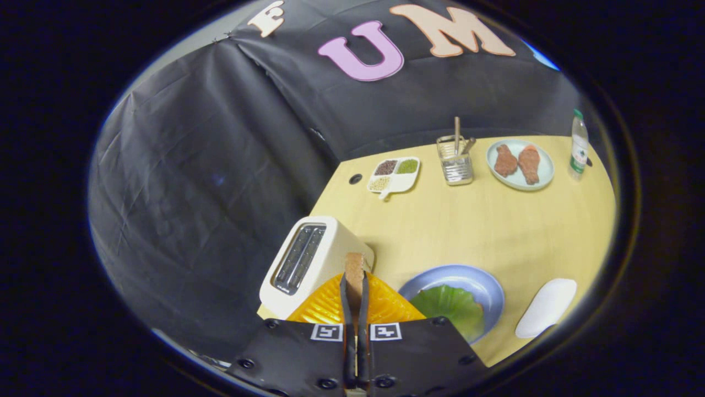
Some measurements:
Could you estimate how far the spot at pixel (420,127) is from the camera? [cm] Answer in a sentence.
Measured from the camera, the spot at pixel (420,127) is 64.8 centimetres away.
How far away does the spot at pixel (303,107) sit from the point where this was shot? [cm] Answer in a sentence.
The range from the camera to the spot at pixel (303,107) is 72.4 centimetres.
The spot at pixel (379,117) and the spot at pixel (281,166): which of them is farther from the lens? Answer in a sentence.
Between the spot at pixel (379,117) and the spot at pixel (281,166), the one lying at greater depth is the spot at pixel (281,166).
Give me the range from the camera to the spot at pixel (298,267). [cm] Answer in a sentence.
The spot at pixel (298,267) appears at a camera distance of 25.4 centimetres.
